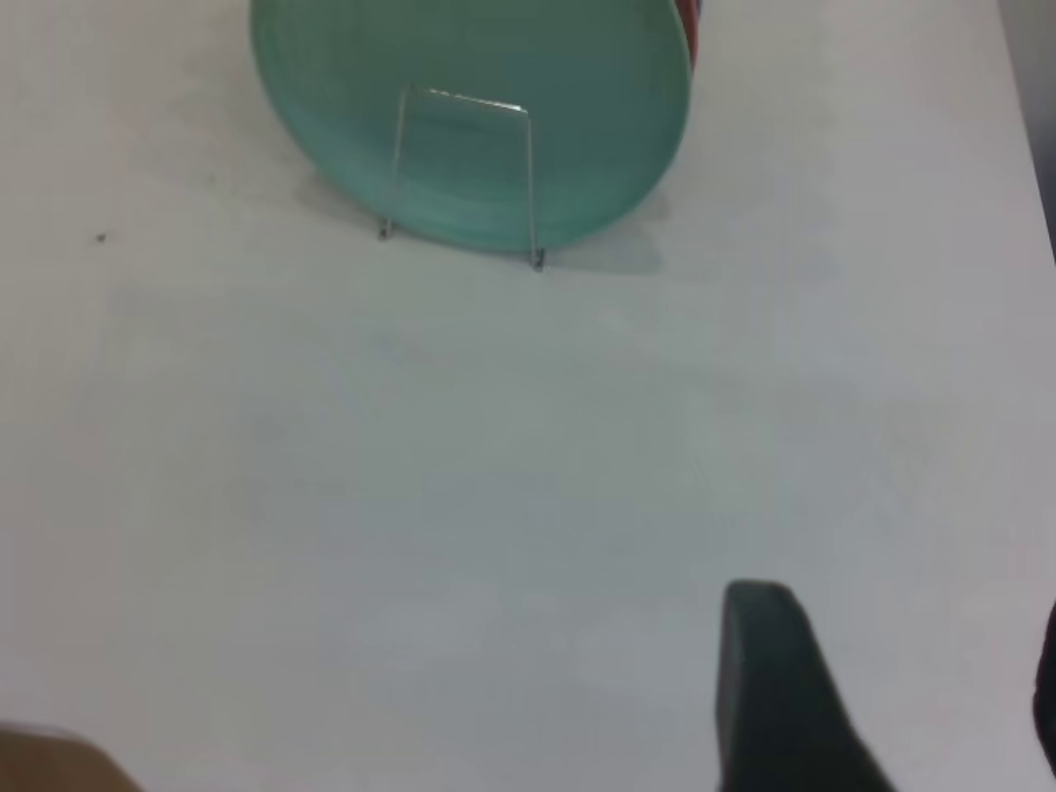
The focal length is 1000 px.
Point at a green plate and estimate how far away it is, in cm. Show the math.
Pixel: (477, 35)
Opposite edges: (291, 134), (682, 134)
Apparent span = 682 − 291 = 391 px
Actual span ≈ 19.7 cm
Distance from the camera = focal length × actual span ÷ apparent span = 1000 × 19.7 ÷ 391 = 50.4 cm
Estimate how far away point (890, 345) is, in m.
0.53
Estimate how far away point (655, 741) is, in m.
0.42
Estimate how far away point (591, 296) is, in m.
0.53
